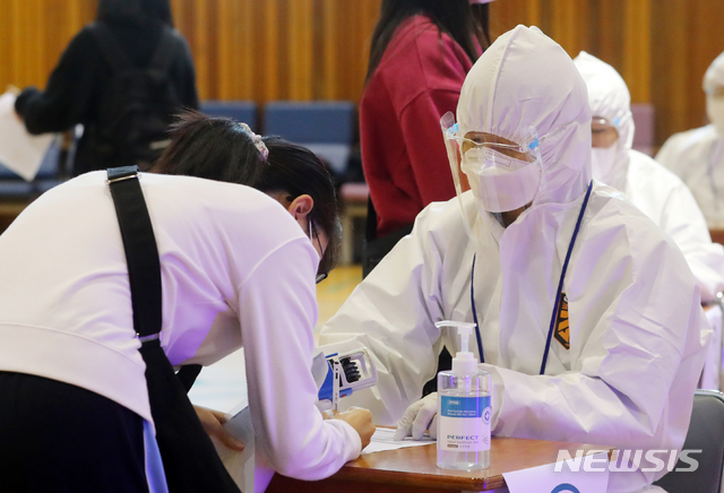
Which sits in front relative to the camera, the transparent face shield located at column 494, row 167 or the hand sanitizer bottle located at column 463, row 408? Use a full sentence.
The transparent face shield located at column 494, row 167 and the hand sanitizer bottle located at column 463, row 408 differ in depth, and the closer of them is the hand sanitizer bottle.
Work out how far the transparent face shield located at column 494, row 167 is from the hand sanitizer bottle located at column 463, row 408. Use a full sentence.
Going straight from the transparent face shield located at column 494, row 167 to the hand sanitizer bottle located at column 463, row 408 covers 0.49 m.
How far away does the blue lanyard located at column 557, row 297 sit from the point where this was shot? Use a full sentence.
Along the camera's viewing axis, the blue lanyard located at column 557, row 297 is 2.13 m out.
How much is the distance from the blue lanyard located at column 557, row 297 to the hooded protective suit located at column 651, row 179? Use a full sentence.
In the real scene, the blue lanyard located at column 557, row 297 and the hooded protective suit located at column 651, row 179 are separated by 1.45 m, point to point.
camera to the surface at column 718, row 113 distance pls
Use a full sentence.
Measured from the camera, the surface at column 718, row 113 is 4.77 m away.
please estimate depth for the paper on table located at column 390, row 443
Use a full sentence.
Along the camera's viewing axis, the paper on table located at column 390, row 443 is 1.93 m out.
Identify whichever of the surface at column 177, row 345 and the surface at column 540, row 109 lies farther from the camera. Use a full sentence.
Of the two, the surface at column 177, row 345 and the surface at column 540, row 109, the farther is the surface at column 540, row 109.
